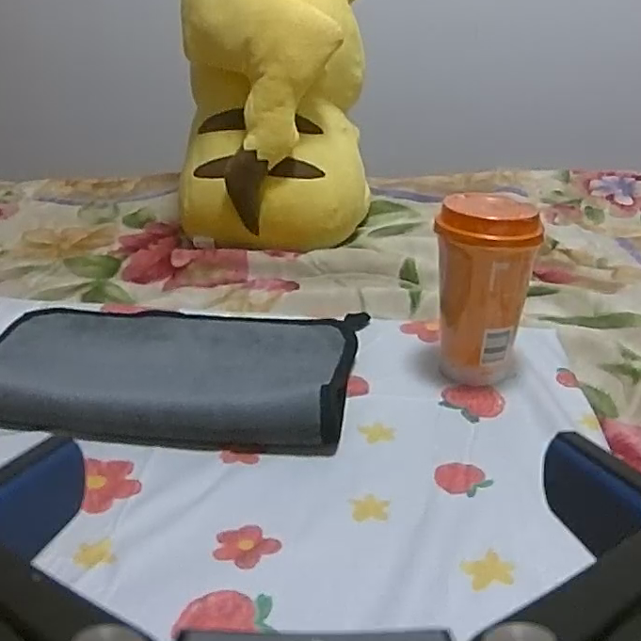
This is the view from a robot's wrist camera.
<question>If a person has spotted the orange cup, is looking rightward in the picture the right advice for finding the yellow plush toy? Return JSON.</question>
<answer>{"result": "no"}</answer>
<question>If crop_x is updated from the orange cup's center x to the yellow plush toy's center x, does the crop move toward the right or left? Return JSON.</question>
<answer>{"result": "left"}</answer>
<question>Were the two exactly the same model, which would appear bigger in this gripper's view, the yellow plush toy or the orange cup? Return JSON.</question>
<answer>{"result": "the orange cup"}</answer>
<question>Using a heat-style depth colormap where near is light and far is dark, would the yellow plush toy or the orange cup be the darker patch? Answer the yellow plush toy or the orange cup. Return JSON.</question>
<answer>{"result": "the yellow plush toy"}</answer>
